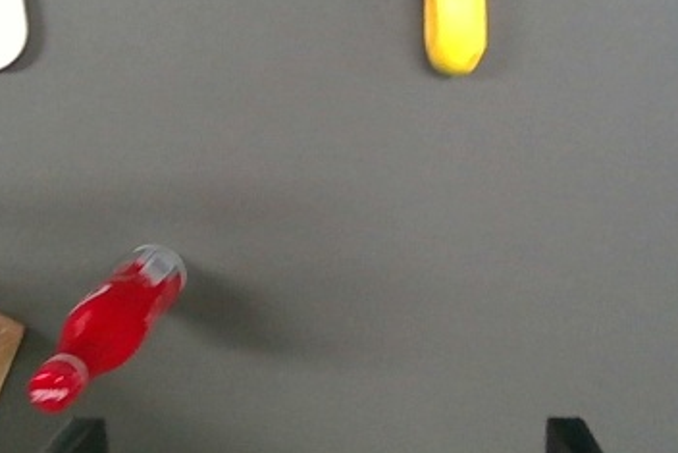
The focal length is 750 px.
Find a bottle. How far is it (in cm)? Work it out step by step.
Position in the image: (110, 322)
Edges: (79, 304), (131, 356)
Span in the image = sqrt((131 - 79)**2 + (356 - 304)**2) = 74 px
Physical span ~ 5.0 cm
Distance from the camera = focal length * physical span / span in the image = 750 * 5.0 / 74 = 50.7 cm
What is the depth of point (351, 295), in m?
0.610
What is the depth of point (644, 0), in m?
0.539
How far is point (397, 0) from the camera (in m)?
0.547
